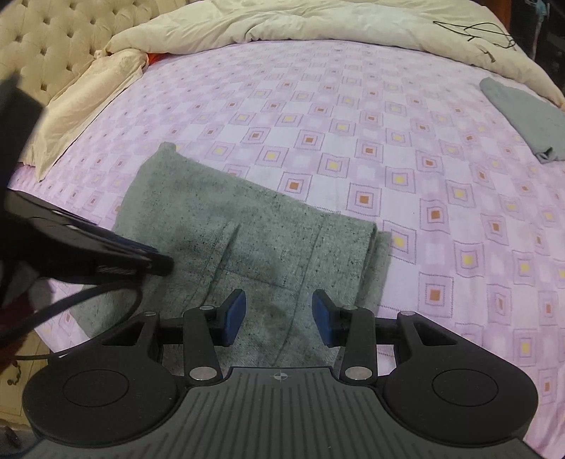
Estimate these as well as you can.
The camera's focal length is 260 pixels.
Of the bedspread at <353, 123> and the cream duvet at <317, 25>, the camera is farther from the cream duvet.
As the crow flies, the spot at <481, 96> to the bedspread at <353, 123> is 349 mm.
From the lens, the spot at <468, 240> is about 237 mm away.
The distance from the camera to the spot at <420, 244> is 245 mm.
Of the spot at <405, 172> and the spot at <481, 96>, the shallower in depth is the spot at <405, 172>.
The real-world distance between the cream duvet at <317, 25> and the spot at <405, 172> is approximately 641 mm.
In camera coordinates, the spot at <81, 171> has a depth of 421 mm.
